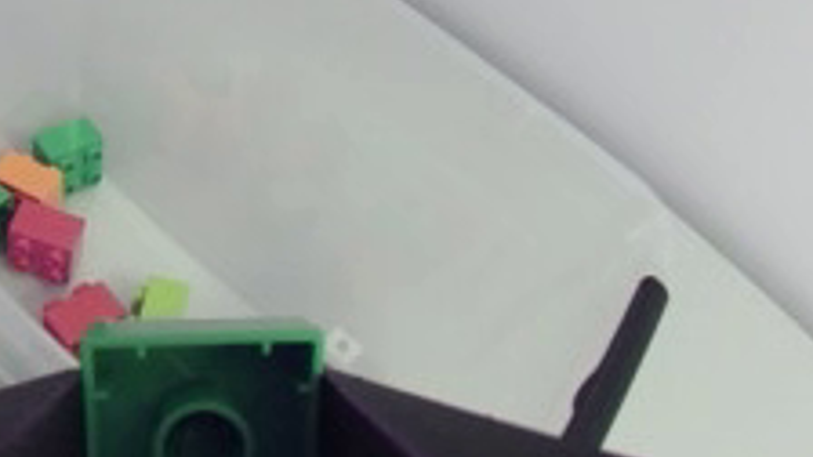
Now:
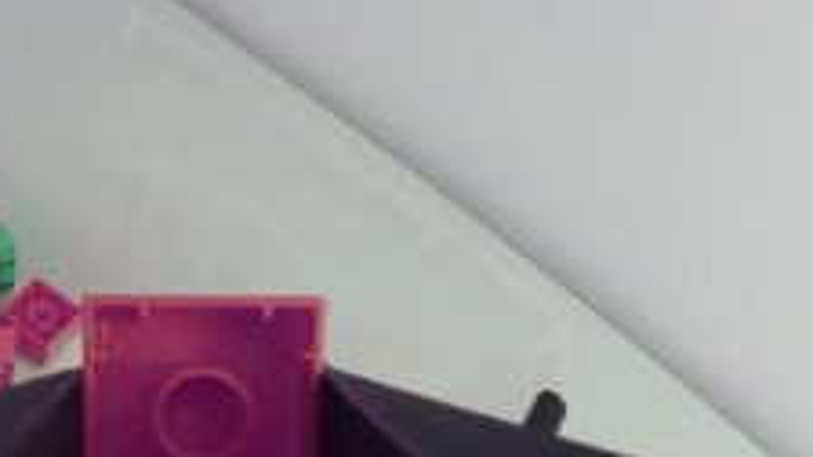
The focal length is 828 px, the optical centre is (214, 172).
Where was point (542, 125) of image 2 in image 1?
[626, 23]
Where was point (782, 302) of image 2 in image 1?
out of view
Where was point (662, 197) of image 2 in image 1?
[745, 100]
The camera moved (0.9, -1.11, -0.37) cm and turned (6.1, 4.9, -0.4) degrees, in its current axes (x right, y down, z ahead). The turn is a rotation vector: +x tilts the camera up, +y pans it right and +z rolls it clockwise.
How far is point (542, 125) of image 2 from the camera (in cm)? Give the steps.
Match in image 1: (626, 23)
Lens distortion: too large to triangulate
Estimated depth ≈ 53.0 cm
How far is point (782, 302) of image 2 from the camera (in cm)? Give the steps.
Match in image 1: out of view, so can't triangulate
Estimated depth ≈ 45.9 cm
